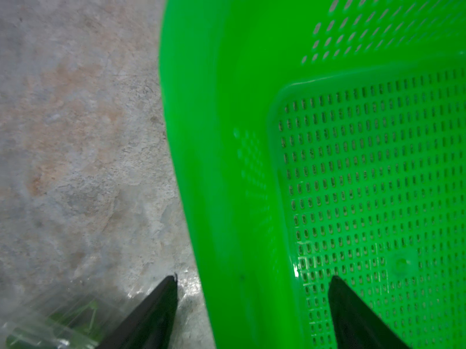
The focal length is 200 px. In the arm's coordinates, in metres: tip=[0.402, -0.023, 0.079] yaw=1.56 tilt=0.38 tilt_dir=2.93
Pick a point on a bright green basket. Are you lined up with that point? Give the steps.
Bright green basket: at (358, 133)
Spot straight below the gripper: (251, 235)
Gap right in the picture ≈ 0.081 m
Gap up in the picture ≈ 0.075 m
Picture right, in the arm's axes = (cos(yaw), sin(yaw)) = (cos(1.56), sin(1.56)) = (0.011, 1.000)
Picture up, in the arm's axes = (-sin(yaw), cos(yaw)) = (-1.000, 0.011)
Move = gap right × picture right + gap up × picture up = 0.081 × (0.011, 1.000) + 0.075 × (-1.000, 0.011) = (-0.074, 0.082) m
Goal = tip + move = (0.402, -0.023) + (-0.074, 0.082) = (0.328, 0.059) m
Length of the move = √((-0.074)² + 0.082²) = 0.110 m
Lined up (within 0.02 m)? 0.110 ≥ 0.02, so no
